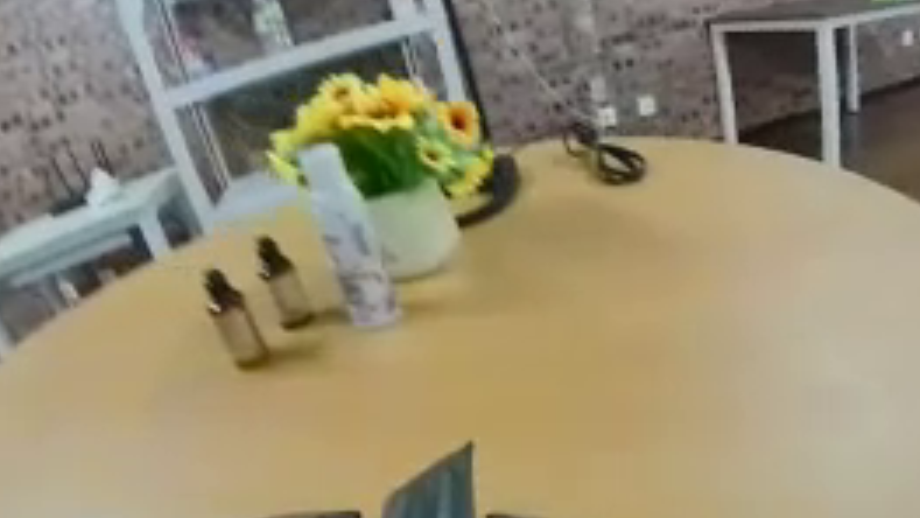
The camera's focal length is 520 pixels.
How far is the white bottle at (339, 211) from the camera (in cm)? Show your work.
Physical span ≈ 14.0 cm
Edges: (319, 149), (377, 325)
Span in pixels = √((377 − 319)² + (325 − 149)²) = 185 px
Depth = focal length × physical span / span in pixels = 520 × 14.0 / 185 = 39.4 cm
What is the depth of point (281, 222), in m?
0.792
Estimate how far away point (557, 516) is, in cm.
21.2
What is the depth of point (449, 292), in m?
0.436
